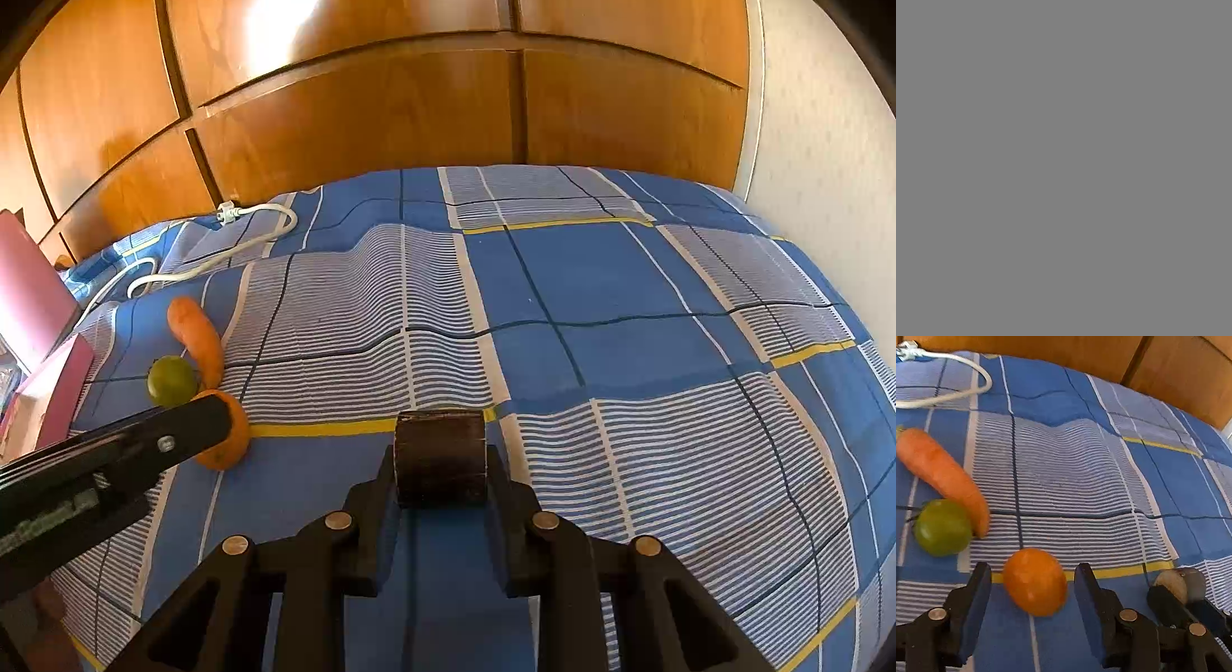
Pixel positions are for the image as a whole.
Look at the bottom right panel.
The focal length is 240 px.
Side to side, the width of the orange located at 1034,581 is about 0.032 metres.
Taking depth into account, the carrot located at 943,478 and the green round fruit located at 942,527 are 0.040 metres apart.
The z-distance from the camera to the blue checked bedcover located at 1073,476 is 0.201 metres.
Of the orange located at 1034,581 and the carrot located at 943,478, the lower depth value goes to the orange.
